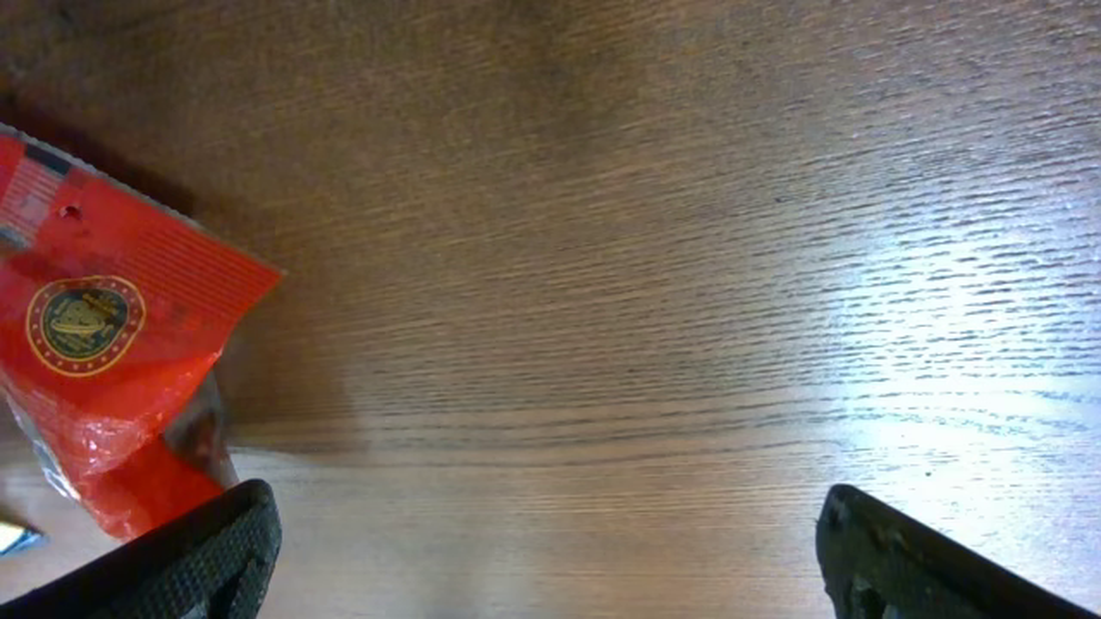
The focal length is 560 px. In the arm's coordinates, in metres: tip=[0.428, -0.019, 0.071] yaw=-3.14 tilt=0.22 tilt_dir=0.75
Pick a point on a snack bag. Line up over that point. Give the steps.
Snack bag: at (128, 293)
Where the gripper would land: (591, 282)
Gap right in the picture ≈ -0.124 m
Gap up in the picture ≈ 0.001 m
Picture right, in the arm's axes = (cos(yaw), sin(yaw)) = (cos(-3.14), sin(-3.14)) = (-1.000, -0.002)
Picture up, in the arm's axes = (-sin(yaw), cos(yaw)) = (0.002, -1.000)
Move = gap right · picture right + gap up · picture up = -0.124 · (-1.000, -0.002) + 0.001 · (0.002, -1.000) = (0.124, -0.001) m
Target = tip + move = (0.428, -0.019) + (0.124, -0.001) = (0.552, -0.020) m
Length of the move = √(0.124² + (-0.001)²) = 0.124 m
Lined up before the move (within 0.02 m)? 0.124 ≥ 0.02, so no
